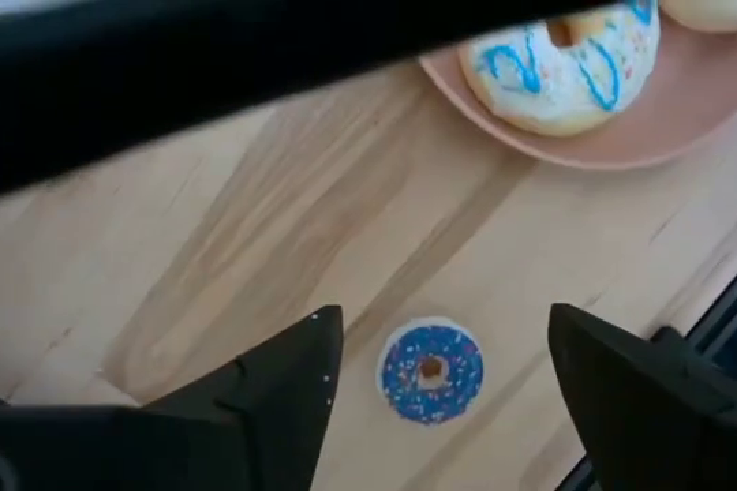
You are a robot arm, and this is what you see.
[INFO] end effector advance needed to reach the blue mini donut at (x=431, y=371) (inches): 2.9
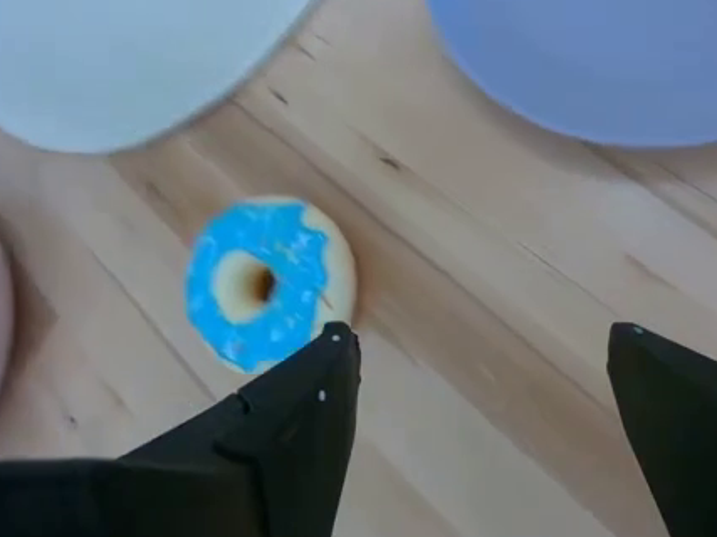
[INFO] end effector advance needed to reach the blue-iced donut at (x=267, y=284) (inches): 5.2
